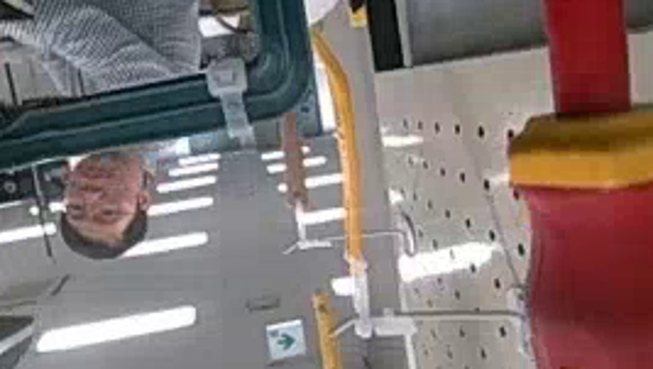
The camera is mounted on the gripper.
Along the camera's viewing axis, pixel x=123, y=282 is 392.5 cm out.
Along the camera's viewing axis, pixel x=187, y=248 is 419.0 cm out.
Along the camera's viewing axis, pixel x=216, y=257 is 405.7 cm out.
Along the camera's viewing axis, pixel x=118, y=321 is 360.7 cm out.
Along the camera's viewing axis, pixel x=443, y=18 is 38.4 cm out.
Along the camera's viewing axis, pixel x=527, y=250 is 27.1 cm out.
